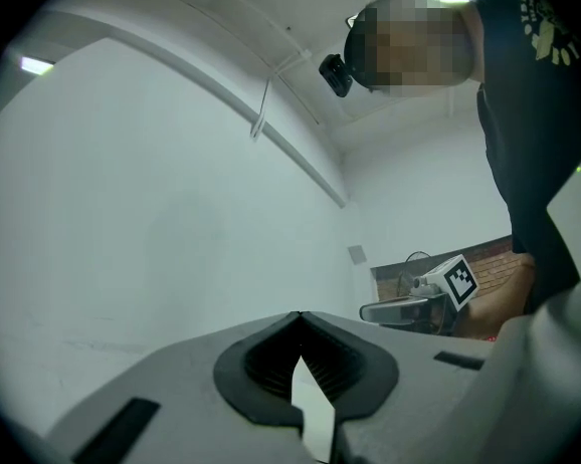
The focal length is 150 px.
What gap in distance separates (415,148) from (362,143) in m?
0.78

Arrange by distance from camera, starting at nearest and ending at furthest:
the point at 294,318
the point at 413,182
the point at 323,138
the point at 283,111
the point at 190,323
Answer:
1. the point at 294,318
2. the point at 190,323
3. the point at 283,111
4. the point at 413,182
5. the point at 323,138

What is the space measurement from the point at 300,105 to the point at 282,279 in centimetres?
187.1

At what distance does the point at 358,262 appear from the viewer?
1.52m

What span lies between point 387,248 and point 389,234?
0.511 feet

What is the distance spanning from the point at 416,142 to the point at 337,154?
1154 millimetres

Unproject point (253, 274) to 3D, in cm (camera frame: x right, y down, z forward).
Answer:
(-14.3, 16.5, 56.8)

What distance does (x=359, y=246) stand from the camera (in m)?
1.44

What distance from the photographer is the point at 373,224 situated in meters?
1.56

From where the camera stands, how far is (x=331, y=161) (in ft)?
5.58

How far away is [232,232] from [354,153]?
229.5cm

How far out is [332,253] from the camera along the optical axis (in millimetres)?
1165

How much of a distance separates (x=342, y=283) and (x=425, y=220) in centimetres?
111.0

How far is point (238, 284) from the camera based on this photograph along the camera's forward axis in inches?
19.87

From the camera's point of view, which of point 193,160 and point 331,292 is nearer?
point 193,160

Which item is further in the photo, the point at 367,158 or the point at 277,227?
the point at 367,158

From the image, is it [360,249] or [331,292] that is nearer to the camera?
[331,292]

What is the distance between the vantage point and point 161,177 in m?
0.39

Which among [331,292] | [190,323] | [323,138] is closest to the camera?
[190,323]

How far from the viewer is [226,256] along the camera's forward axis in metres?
0.50

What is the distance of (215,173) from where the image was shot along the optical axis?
1.813ft

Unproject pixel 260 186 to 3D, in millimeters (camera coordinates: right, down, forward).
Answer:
(-148, -229, 738)

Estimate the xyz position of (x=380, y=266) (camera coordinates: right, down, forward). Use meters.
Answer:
(0.915, 0.349, 1.378)
